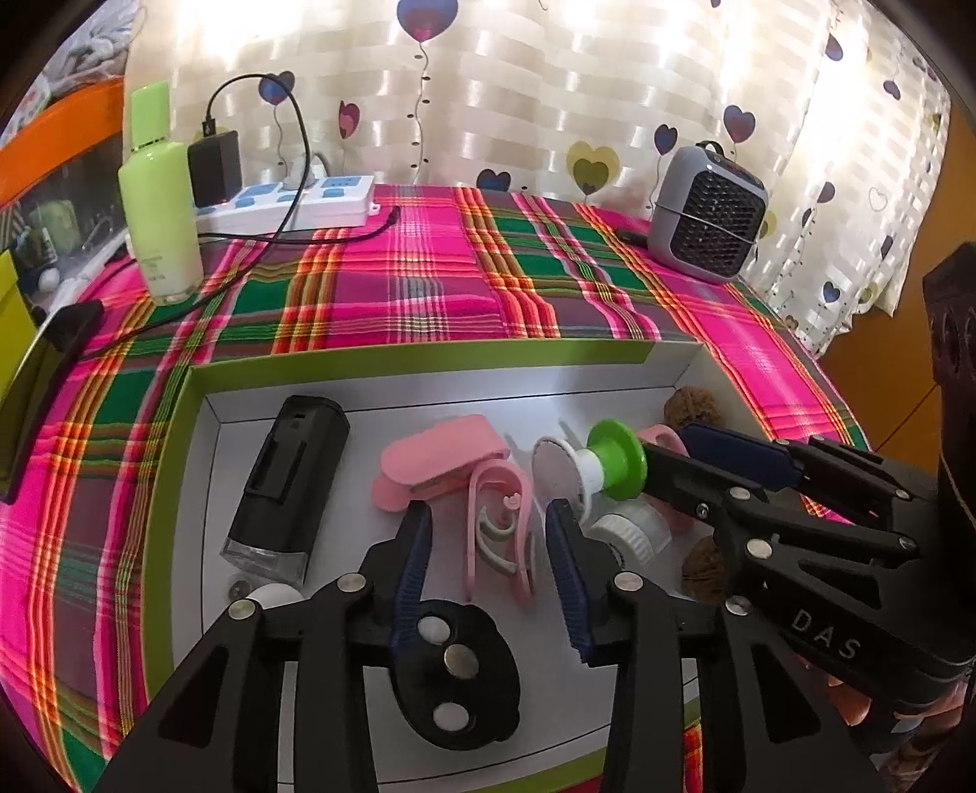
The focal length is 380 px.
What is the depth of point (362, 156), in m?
0.336
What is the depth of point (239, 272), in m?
0.205
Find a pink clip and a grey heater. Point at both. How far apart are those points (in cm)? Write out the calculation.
Pink clip: at (493, 474), depth ≈ 12.8 cm
Grey heater: at (709, 210), depth ≈ 26.7 cm
Offset in the image plane ≈ 29.4 cm
Depth offset = 26.7 - 12.8 = 13.9 cm
Distance = √(offset in the image plane² + depth offset²) = √(29.4² + 13.9²) = 32.5 cm
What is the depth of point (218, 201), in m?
0.230
